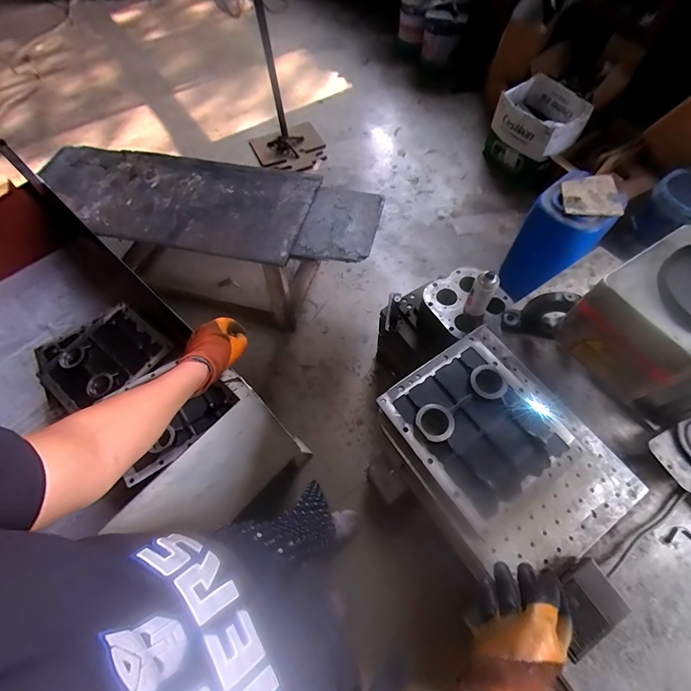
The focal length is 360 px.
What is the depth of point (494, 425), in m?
0.546
